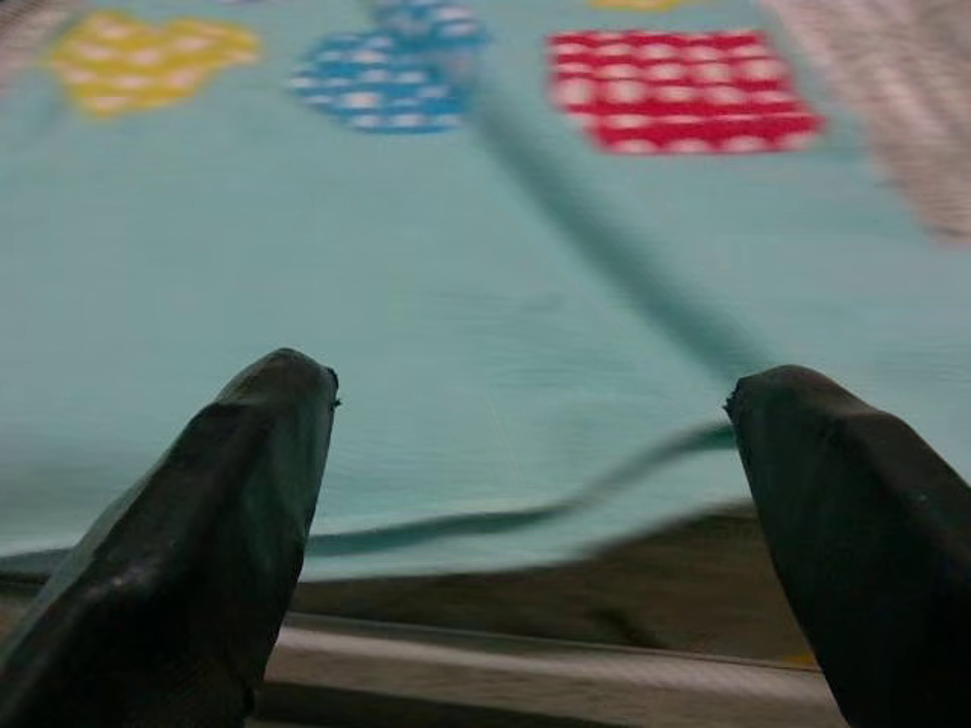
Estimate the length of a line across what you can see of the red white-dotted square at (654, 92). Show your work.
Actual size ≈ 13.7 cm
Endpoints: (553, 92), (795, 92)
Size in pixels = 795 - 553 = 242 px
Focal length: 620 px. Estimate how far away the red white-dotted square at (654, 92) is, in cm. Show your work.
Depth = focal length * actual size / size in pixels = 620 * 13.7 / 242 = 35.1 cm
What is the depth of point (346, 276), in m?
0.233
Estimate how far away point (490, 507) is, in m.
0.170
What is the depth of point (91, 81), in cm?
34.5
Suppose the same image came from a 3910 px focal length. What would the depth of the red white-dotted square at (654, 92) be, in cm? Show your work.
Depth = focal length * actual size / size in pixels = 3910 * 13.7 / 242 = 221.4 cm
